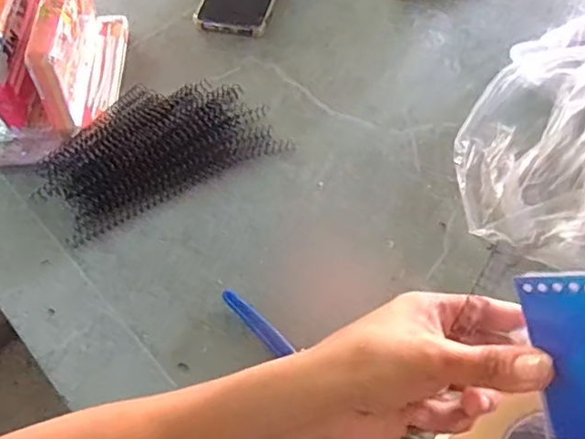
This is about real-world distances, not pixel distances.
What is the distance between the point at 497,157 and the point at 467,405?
27.5 cm

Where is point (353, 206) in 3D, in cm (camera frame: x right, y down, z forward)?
(5.1, -1.2, 49.7)

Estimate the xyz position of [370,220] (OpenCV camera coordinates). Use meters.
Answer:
(0.064, 0.000, 0.489)

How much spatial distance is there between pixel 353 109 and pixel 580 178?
0.670ft

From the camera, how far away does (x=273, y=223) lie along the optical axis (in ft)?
1.607

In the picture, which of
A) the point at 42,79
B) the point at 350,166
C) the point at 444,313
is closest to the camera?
the point at 444,313

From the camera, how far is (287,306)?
0.448 m

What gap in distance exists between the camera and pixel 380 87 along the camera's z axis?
0.578 metres

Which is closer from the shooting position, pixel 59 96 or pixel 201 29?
pixel 59 96

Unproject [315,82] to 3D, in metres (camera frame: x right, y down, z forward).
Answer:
(0.022, -0.142, 0.582)

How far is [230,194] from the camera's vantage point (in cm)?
50.6

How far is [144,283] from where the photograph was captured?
1.512 ft

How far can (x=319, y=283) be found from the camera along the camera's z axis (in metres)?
0.455

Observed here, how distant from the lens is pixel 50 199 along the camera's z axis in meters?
0.477

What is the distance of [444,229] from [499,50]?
0.231 meters

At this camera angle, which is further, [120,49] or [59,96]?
[120,49]

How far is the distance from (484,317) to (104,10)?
21.04 inches

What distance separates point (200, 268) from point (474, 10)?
429 millimetres

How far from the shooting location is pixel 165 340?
437 mm

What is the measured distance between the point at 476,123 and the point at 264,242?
0.214 meters

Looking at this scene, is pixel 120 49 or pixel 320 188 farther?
pixel 120 49

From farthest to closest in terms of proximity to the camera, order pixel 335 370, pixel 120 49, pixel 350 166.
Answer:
pixel 120 49, pixel 350 166, pixel 335 370

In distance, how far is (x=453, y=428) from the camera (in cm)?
29.2
